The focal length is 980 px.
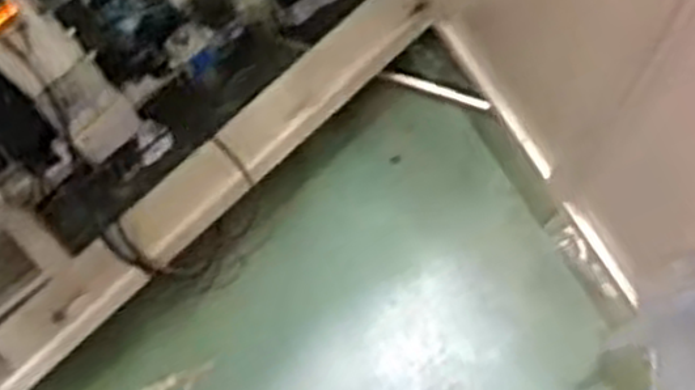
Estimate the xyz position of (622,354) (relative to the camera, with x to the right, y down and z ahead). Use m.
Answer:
(0.451, 0.261, 1.570)

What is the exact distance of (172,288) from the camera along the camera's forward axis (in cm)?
164.5

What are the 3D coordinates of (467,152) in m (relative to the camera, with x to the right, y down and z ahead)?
(0.204, -0.072, 1.635)

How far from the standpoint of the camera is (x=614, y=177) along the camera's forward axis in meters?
1.283

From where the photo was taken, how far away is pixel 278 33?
1678 mm

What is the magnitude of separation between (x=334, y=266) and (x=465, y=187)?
25.6 cm

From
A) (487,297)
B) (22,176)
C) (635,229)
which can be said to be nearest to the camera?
(635,229)

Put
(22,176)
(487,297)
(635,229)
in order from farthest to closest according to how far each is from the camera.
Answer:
(487,297), (22,176), (635,229)

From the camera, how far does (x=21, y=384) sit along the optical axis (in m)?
1.466

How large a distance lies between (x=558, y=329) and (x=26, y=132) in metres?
0.894

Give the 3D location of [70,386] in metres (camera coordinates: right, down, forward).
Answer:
(-0.448, 0.311, 1.632)

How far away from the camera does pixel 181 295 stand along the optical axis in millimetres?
1647

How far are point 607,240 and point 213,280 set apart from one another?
659mm

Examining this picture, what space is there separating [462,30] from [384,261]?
0.426 metres

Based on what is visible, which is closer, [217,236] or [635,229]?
[635,229]

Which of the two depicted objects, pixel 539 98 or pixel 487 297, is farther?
pixel 487 297

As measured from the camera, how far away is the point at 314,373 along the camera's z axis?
5.348 feet

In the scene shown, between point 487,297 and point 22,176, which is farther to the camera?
point 487,297

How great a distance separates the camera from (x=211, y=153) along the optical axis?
4.877 ft

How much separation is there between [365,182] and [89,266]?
46.2 centimetres

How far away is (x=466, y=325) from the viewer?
1616 millimetres

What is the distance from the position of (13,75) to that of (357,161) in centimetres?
58.1

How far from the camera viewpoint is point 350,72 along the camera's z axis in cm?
151.7
